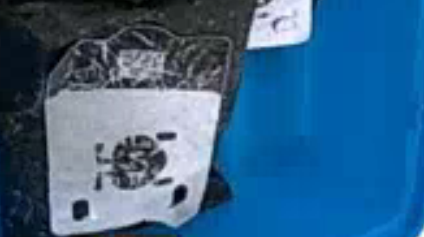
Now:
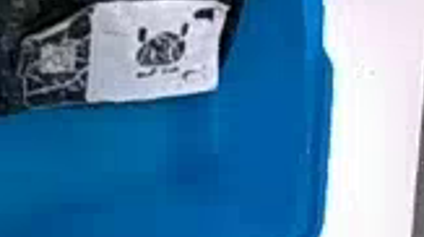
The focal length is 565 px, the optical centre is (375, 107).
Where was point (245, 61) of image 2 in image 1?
[342, 12]
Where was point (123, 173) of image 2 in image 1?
hidden
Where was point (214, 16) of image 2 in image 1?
out of view
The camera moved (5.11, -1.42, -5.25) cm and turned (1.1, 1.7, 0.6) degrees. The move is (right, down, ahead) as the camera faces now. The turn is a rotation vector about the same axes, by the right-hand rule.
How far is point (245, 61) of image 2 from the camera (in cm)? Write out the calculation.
Match in image 1: (342, 12)
Lens distortion: small
With the camera's turn undone = (342, 12) rotated by (-1.1, -1.7, -0.6) degrees = (324, 23)
Parallax in x = 324 − 245 = 79 px
Pixels from centre = 324 − 375 = -51 px
Depth = (focal length × move right − pixels from centre × move ahead) / parallax = (565 × 5.11 − (-51) × (-5.25)) / 79 = (2887.15 − 267.75) / 79 = 2619.4 / 79 = 33.2 cm
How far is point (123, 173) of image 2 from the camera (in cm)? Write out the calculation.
Match in image 1: hidden, so can't triangulate
Estimated depth ≈ 32.1 cm
